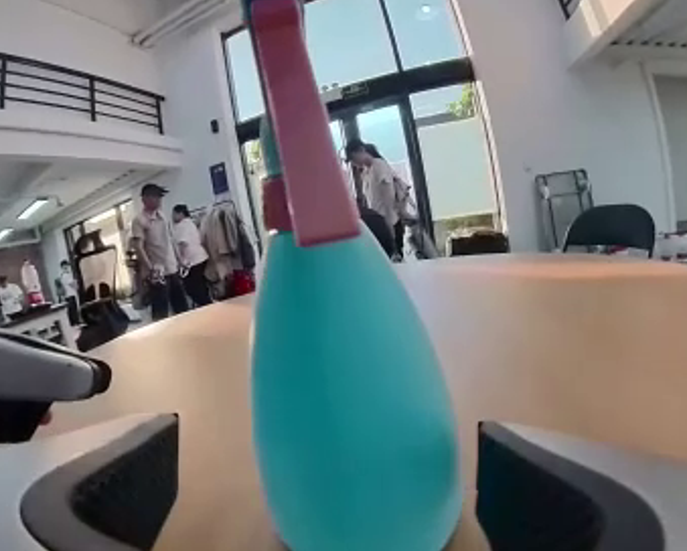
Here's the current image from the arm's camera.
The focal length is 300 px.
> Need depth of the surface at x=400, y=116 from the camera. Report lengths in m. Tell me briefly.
The camera is 3.35 metres from the surface at x=400, y=116.
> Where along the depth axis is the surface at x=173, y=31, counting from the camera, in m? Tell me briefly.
About 3.31 metres.
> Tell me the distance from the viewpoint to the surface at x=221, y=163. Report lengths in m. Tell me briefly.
That's 3.72 metres.
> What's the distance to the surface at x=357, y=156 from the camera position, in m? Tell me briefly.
It's 2.19 metres away.
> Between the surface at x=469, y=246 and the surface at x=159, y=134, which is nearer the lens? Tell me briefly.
The surface at x=469, y=246 is closer to the camera.
